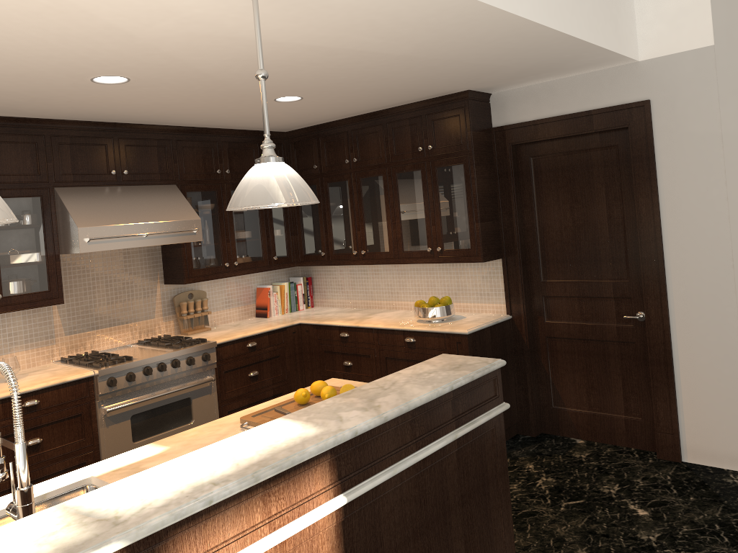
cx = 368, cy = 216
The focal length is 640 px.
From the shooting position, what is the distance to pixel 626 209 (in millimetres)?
4294

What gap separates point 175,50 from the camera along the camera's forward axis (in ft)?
9.64

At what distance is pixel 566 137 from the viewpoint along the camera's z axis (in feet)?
14.9

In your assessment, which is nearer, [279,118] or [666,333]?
[666,333]

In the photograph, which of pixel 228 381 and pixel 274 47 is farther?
pixel 228 381

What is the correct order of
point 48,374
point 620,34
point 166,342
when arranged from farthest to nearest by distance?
point 166,342, point 48,374, point 620,34

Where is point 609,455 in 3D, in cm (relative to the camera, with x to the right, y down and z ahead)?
(162, 161, 428)

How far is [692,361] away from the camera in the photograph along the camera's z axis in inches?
158

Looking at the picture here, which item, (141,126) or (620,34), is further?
(141,126)

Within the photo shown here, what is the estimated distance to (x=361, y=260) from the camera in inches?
212

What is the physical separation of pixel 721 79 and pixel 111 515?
3.88m

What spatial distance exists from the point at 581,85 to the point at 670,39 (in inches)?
24.2

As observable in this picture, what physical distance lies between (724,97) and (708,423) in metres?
2.01

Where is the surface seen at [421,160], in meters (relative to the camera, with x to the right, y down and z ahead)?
(0.41, -0.43, 4.91)

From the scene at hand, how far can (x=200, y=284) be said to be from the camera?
545 cm

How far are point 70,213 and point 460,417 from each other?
2987 millimetres

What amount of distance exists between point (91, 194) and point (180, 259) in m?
0.89

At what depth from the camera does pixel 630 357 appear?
4.35 meters

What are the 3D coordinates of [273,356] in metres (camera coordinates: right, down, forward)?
(-0.79, 1.16, 5.23)

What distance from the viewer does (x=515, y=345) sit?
4.80 m

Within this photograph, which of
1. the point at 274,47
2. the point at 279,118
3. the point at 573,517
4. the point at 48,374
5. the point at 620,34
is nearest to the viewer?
the point at 274,47

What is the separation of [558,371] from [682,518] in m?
1.42

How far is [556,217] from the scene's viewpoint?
464cm
